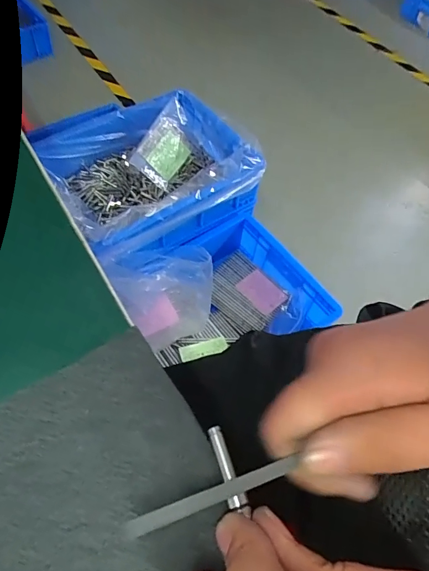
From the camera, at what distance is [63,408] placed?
0.155 metres

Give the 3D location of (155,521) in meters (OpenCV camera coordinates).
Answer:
(-0.018, 0.072, 0.128)

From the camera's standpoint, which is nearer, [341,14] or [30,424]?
[30,424]

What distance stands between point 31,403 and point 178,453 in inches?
2.25

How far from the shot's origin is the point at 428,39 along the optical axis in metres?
1.684

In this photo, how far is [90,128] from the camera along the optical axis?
836mm

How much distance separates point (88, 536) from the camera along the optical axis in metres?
0.136

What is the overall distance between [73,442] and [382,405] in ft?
0.357

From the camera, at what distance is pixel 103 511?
0.140 meters

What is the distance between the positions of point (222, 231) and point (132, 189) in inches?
8.07

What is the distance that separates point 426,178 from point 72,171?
109.1cm

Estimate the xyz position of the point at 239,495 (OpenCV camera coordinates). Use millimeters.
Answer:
(8, 70, 140)

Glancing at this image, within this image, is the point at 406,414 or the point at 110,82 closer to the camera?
the point at 406,414

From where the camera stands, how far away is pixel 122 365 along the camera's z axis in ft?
0.541

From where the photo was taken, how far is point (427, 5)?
5.584 feet

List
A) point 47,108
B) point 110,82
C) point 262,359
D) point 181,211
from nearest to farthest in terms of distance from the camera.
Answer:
1. point 262,359
2. point 181,211
3. point 47,108
4. point 110,82

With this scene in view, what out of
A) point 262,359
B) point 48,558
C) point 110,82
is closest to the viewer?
point 48,558

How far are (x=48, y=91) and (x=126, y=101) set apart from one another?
222 millimetres

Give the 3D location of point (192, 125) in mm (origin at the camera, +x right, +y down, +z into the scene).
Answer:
(-49, -348, 915)

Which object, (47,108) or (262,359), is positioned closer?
(262,359)

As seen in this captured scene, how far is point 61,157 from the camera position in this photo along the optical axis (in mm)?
841

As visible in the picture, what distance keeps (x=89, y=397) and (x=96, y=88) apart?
4.405 ft

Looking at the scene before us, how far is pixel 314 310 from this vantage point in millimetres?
831
